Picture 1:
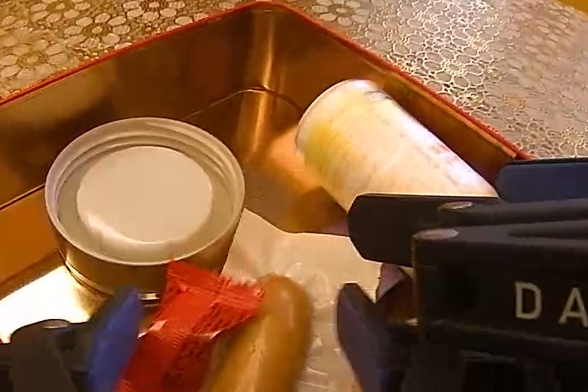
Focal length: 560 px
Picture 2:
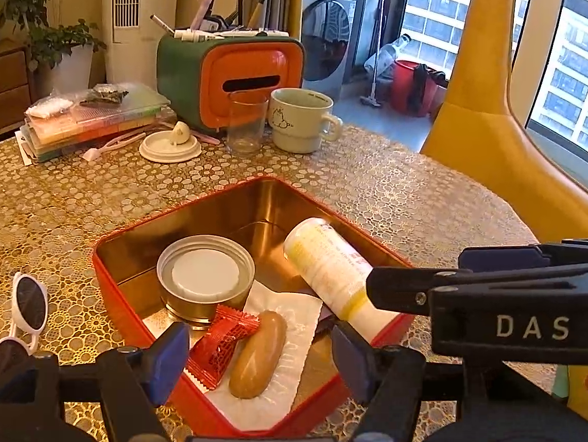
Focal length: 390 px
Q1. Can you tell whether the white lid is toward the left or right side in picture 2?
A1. left

